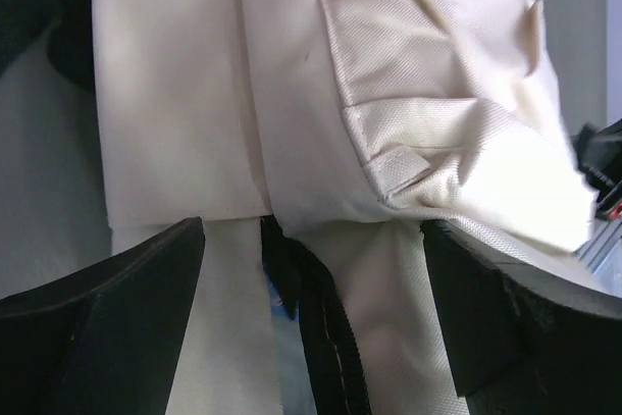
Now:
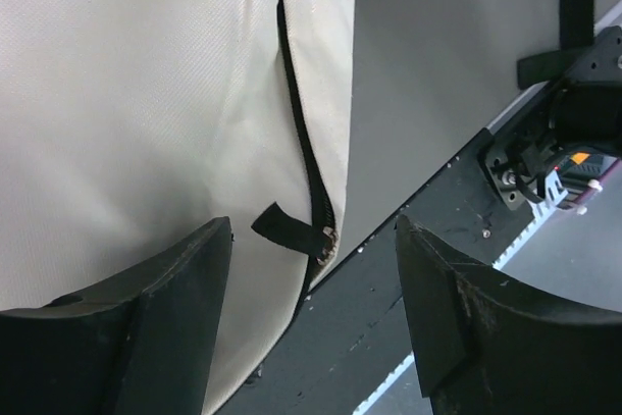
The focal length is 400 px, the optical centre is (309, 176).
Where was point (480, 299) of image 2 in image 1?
on the gripper
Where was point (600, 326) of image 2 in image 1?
on the gripper
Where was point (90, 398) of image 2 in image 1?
on the gripper
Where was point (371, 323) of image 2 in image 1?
out of view
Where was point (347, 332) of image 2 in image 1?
out of view
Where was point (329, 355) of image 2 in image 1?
out of view
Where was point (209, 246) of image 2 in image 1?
on the gripper
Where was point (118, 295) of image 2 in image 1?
on the gripper
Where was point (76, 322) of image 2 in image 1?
on the gripper
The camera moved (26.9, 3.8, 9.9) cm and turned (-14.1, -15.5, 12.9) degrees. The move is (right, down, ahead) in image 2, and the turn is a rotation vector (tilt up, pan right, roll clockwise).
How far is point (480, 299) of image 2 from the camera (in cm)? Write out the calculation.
In image 1: it moves with the camera, so can't triangulate
Depth ≈ 7.5 cm
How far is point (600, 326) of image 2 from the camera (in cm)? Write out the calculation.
In image 1: it moves with the camera, so can't triangulate
Depth ≈ 4.3 cm
